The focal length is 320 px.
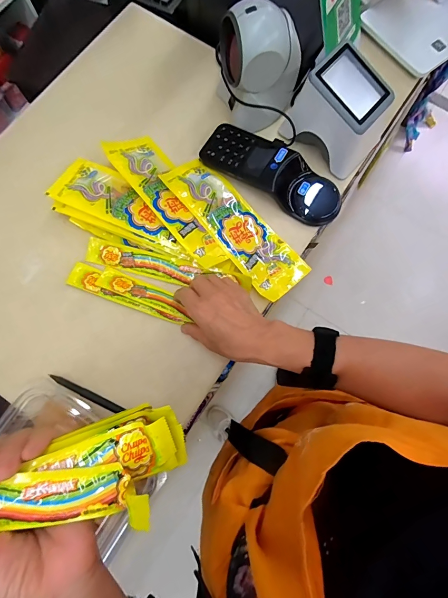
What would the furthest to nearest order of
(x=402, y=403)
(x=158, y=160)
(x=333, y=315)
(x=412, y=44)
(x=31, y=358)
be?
(x=333, y=315) > (x=412, y=44) > (x=158, y=160) > (x=31, y=358) > (x=402, y=403)

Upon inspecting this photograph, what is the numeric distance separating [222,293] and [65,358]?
23.7cm

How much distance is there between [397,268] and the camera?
1434mm

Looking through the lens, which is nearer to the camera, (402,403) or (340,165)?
(402,403)

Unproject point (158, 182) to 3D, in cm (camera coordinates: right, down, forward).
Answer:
(-9.2, -16.4, 45.9)

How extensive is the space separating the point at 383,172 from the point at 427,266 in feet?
1.510

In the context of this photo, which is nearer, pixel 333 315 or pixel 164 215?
pixel 164 215

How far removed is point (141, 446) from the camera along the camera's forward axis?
9.47 inches

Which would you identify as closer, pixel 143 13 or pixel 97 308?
pixel 97 308

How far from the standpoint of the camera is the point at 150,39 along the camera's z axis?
22.02 inches

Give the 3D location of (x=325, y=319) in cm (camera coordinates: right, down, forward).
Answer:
(41.4, 8.5, 131.9)

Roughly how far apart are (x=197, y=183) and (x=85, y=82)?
0.290m

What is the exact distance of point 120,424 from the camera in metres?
0.247

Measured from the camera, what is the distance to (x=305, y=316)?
1304mm

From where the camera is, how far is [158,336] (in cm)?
45.9

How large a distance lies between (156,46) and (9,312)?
1.649 ft

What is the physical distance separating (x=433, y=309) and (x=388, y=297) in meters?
0.222

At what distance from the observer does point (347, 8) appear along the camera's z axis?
46.6 centimetres

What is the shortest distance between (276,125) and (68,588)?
57.9 cm

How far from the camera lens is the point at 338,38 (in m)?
0.474

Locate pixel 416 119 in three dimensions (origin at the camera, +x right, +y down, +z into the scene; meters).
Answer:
(0.877, -0.817, 1.478)

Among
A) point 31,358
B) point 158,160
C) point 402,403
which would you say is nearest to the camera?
point 402,403

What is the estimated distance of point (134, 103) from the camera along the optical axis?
1.838ft
